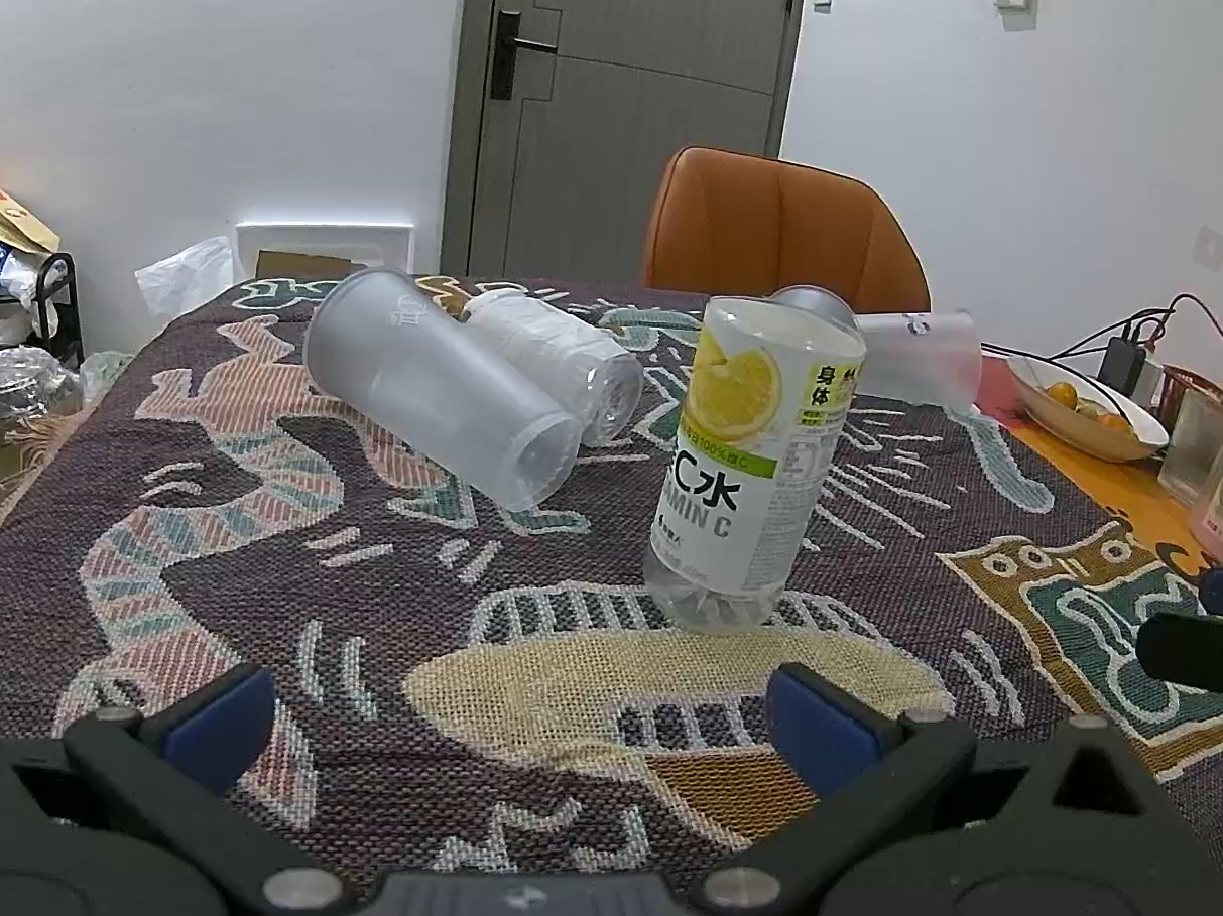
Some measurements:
1. If paper is unrolled rightward across the image from beyond both, which of the cut-off lemon drink bottle cup at (774, 370) or the frosted plastic cup at (382, 347) vanishes under it first?
the frosted plastic cup
2. Suppose the frosted plastic cup at (382, 347) and the cut-off lemon drink bottle cup at (774, 370) traded spots. Would the frosted plastic cup at (382, 347) then be nearer the camera than the cut-off lemon drink bottle cup at (774, 370)?
yes
3. If the arm picks up objects in order from the right of the image to the left, which does it grab first, the frosted plastic cup at (382, 347) or the cut-off lemon drink bottle cup at (774, 370)?
the cut-off lemon drink bottle cup
